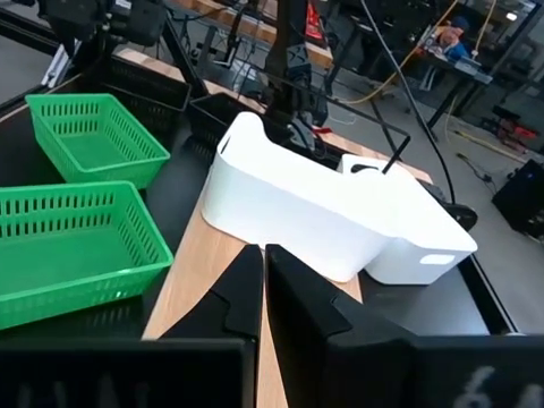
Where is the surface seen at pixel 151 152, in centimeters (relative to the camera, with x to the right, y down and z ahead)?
(-15.2, -6.5, 45.5)

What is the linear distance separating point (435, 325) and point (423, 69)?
4691mm

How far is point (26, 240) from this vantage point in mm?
326

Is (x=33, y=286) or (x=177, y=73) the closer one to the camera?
(x=33, y=286)

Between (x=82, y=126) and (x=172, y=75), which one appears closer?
(x=82, y=126)

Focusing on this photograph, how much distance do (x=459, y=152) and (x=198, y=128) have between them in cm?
466.1

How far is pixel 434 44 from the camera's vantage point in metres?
4.318

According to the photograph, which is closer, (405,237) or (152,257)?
(152,257)

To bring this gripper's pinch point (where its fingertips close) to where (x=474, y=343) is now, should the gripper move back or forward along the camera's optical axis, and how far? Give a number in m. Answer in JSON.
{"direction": "back", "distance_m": 0.070}

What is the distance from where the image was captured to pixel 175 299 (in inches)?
11.81

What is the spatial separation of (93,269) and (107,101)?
0.901 feet

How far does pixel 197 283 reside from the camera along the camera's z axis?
0.323 metres

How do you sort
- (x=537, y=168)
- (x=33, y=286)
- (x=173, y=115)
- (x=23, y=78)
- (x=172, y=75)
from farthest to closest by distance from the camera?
(x=537, y=168) > (x=23, y=78) > (x=172, y=75) > (x=173, y=115) > (x=33, y=286)

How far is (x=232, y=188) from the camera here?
1.158ft

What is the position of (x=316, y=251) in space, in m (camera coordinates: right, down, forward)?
(0.043, 0.047, 0.376)

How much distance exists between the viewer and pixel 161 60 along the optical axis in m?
0.766

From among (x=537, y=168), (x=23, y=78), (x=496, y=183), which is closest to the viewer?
(x=23, y=78)

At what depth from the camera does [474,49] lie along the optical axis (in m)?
4.323

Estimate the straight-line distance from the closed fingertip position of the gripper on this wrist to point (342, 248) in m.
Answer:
0.268

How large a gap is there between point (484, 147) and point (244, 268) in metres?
5.496

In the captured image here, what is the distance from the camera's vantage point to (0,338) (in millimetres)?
258

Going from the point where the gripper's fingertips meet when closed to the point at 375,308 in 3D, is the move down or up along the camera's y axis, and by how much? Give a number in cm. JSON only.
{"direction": "down", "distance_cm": 11.0}

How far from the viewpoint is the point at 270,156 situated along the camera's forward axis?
1.525 feet

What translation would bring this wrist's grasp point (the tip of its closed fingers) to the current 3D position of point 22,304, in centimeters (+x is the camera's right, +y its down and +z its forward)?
(-17.7, 5.3, 13.6)

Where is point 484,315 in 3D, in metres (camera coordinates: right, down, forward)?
(0.298, 0.158, 0.551)

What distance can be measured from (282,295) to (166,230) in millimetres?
358

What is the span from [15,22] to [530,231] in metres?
3.968
